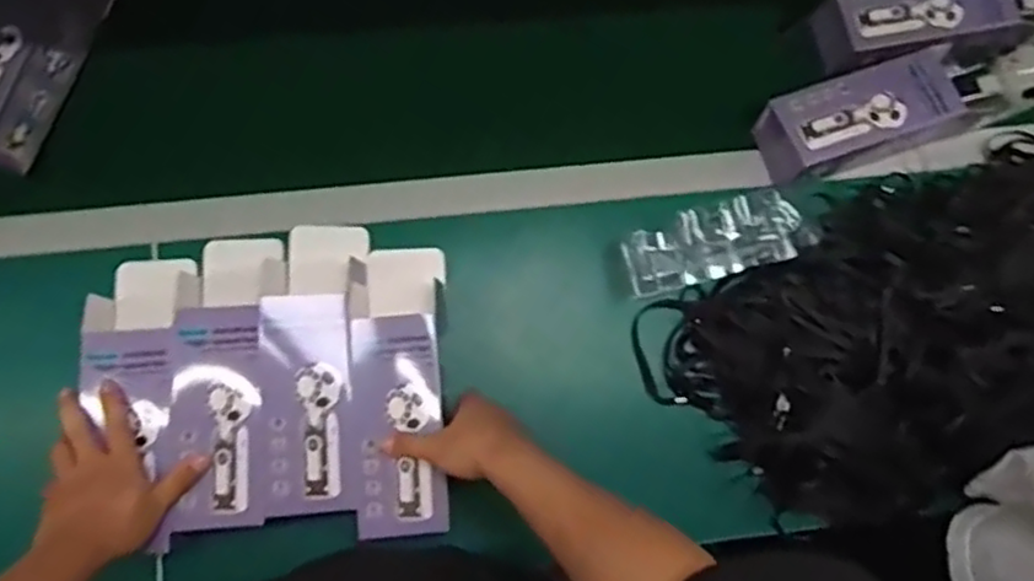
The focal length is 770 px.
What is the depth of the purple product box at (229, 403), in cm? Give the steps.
Opposite edges: (231, 239), (205, 530)
True size ~ 26.9 cm
Size in pixels = sqrt((231 - 205)**2 + (530 - 239)**2) = 292 px
Depth = focal length * true size / size in pixels = 770 * 26.9 / 292 = 70.9 cm
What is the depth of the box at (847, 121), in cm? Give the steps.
Opposite edges: (757, 148), (950, 77)
True size ~ 22.0 cm
Size in pixels = sqrt((950 - 757)**2 + (148 - 77)**2) = 206 px
Depth = focal length * true size / size in pixels = 770 * 22.0 / 206 = 82.2 cm
